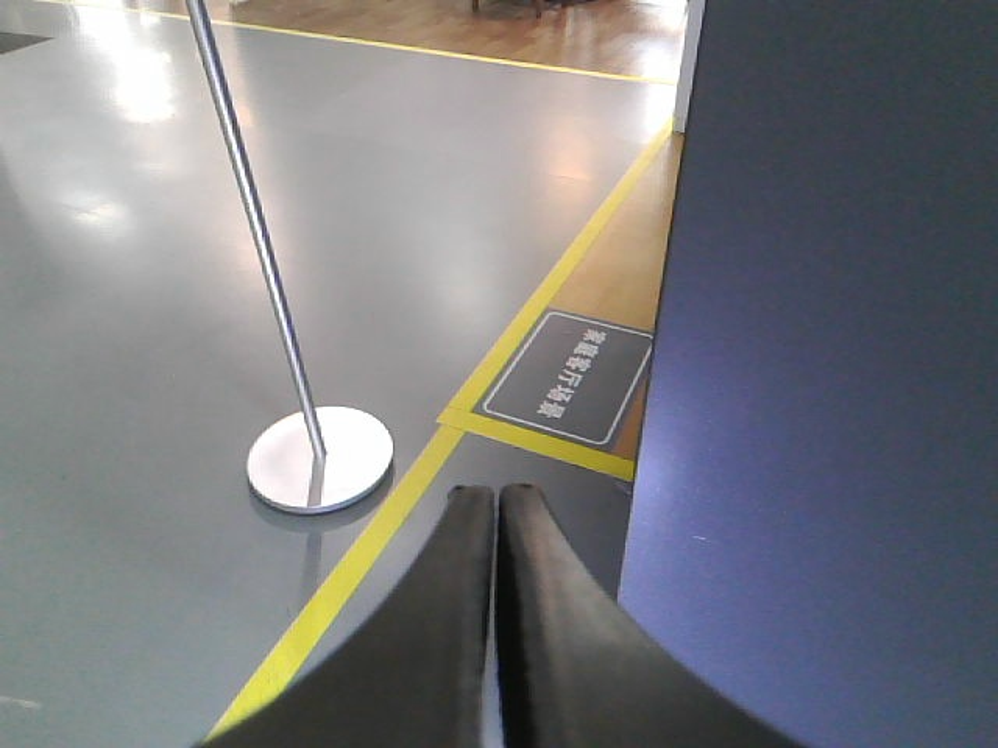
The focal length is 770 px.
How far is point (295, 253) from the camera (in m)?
2.286
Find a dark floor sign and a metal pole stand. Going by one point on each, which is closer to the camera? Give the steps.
Dark floor sign: at (569, 381), depth ≈ 177.0 cm
Metal pole stand: at (297, 476), depth ≈ 147.3 cm
Depths: 147.3 < 177.0
Closer: metal pole stand
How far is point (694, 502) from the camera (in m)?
0.640
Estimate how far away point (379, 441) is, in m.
1.544
